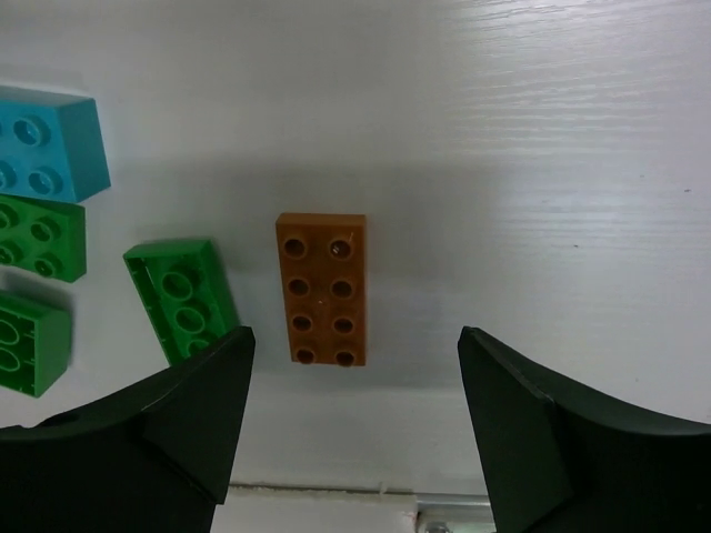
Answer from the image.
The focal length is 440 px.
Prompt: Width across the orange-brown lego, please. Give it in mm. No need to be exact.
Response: 29 mm

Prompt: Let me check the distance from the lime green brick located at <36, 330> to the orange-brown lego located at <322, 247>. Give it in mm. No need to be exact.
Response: 121 mm

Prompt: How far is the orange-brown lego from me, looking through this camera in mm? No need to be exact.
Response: 152 mm

